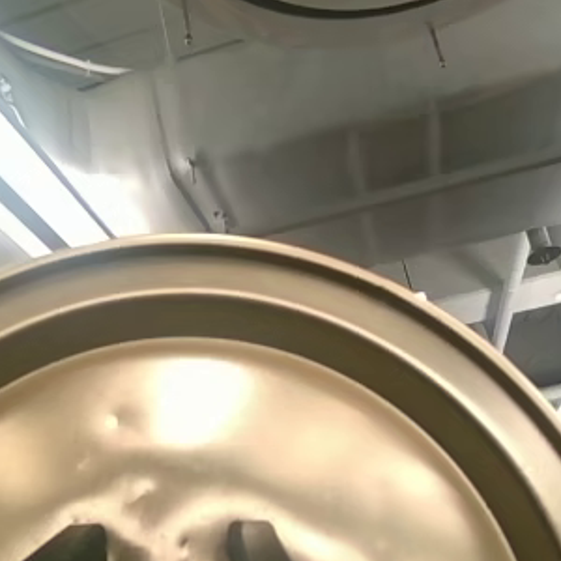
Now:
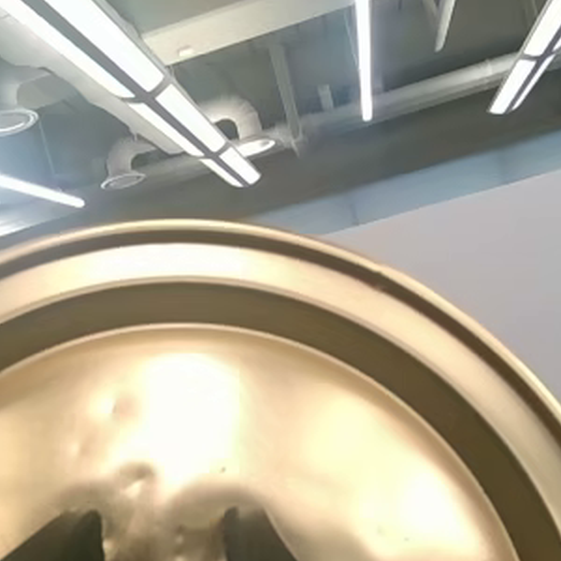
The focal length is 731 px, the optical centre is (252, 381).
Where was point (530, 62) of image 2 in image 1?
out of view
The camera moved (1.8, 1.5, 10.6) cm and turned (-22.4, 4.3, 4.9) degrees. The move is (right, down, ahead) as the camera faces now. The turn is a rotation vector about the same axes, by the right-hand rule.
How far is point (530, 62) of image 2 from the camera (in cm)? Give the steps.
In image 1: out of view, so can't triangulate
Estimated depth ≈ 367.0 cm
